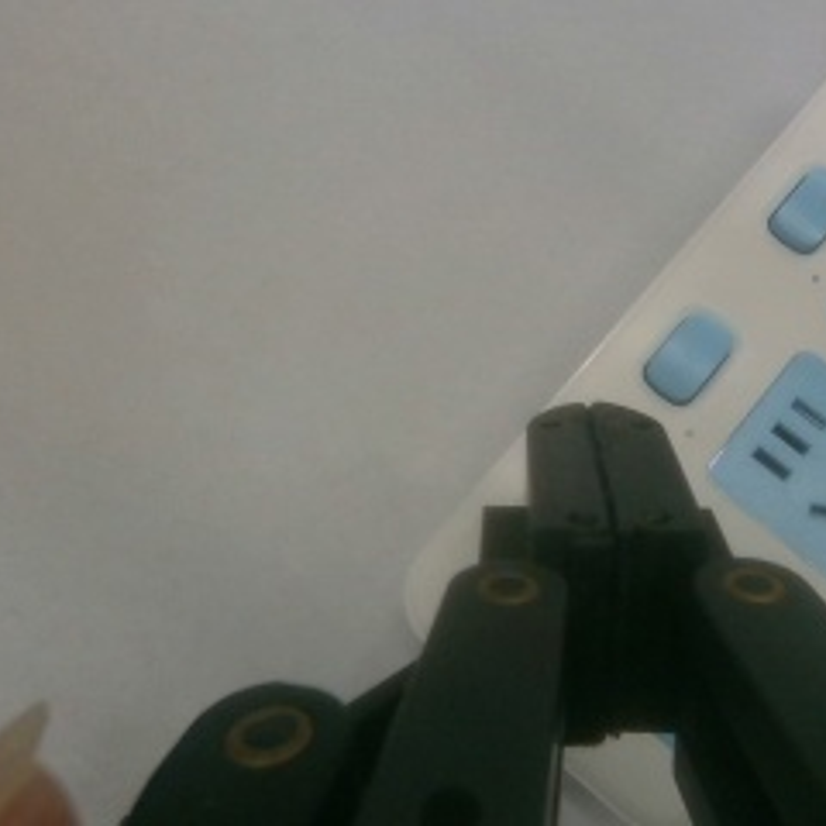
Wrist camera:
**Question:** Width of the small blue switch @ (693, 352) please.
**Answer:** 1.1cm.

